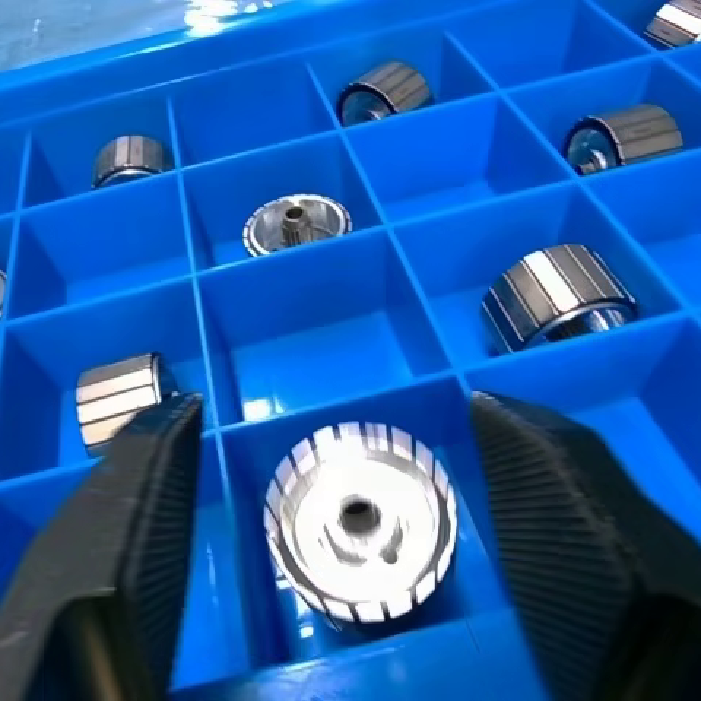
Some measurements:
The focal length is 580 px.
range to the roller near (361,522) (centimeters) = 11.9
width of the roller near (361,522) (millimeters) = 39
